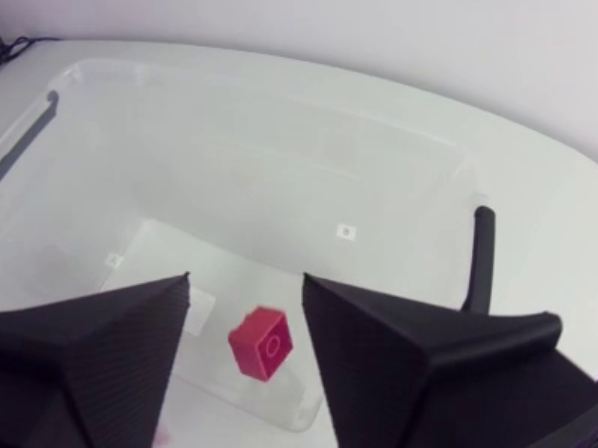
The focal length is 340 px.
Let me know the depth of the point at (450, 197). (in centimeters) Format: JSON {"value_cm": 16.7}
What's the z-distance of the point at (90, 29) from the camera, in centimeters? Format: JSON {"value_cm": 50.7}
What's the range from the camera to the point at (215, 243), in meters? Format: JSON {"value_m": 0.318}
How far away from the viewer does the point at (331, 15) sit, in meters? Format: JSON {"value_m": 0.408}
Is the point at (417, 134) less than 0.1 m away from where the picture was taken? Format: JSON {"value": false}
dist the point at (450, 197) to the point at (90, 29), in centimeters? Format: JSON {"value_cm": 70.5}
